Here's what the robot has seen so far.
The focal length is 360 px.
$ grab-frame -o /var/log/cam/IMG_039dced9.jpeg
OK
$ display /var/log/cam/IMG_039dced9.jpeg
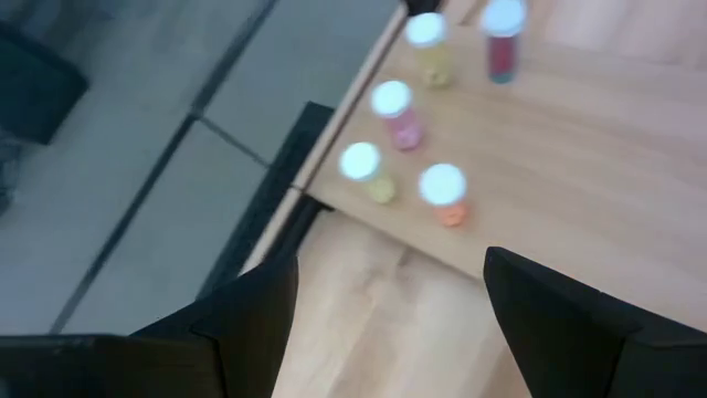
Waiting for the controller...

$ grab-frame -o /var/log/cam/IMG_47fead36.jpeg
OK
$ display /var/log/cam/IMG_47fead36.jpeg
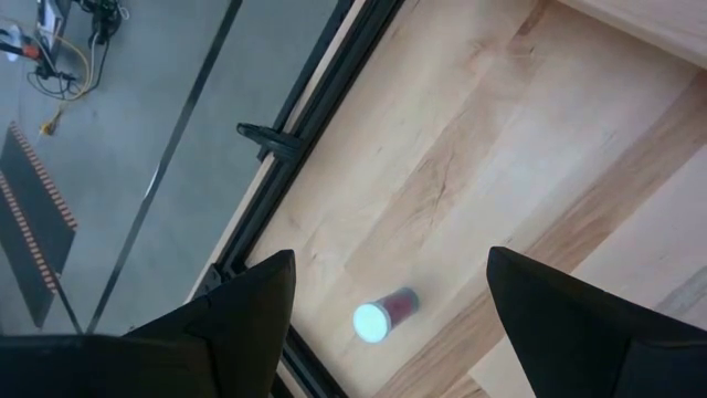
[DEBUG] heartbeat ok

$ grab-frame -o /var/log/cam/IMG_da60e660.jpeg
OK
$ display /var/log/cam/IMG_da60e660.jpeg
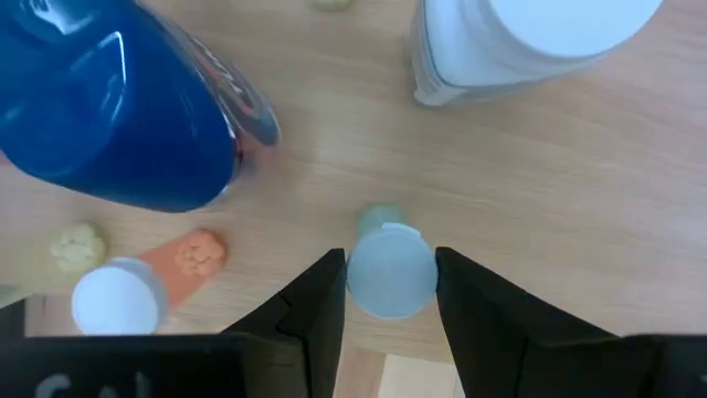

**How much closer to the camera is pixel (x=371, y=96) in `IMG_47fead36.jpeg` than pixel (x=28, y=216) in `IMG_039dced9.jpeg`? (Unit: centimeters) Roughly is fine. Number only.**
164

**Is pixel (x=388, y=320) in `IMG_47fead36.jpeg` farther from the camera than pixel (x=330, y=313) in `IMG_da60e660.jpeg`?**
yes

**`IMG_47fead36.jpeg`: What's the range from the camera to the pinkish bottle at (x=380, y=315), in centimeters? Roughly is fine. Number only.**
24

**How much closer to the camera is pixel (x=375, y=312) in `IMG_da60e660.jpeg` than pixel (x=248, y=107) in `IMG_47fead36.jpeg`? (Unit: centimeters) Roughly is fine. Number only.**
151

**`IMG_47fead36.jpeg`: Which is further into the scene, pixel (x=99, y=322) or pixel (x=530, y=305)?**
pixel (x=99, y=322)

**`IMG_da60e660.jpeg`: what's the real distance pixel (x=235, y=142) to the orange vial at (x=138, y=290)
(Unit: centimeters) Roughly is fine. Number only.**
5

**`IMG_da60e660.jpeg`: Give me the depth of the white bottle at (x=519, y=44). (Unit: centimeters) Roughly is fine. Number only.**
7

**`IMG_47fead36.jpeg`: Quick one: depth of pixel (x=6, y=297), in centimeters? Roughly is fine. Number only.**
325

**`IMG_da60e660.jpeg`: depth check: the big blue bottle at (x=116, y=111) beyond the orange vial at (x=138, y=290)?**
no

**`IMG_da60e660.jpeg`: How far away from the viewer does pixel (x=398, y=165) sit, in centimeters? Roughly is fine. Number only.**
16

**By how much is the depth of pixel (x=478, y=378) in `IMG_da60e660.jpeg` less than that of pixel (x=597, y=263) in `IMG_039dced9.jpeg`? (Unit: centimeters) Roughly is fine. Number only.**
15

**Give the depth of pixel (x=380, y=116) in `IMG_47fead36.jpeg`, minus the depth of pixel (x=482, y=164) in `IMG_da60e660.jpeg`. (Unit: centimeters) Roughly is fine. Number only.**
15

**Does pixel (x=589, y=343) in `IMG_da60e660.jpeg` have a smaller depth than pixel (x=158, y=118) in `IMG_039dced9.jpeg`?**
yes

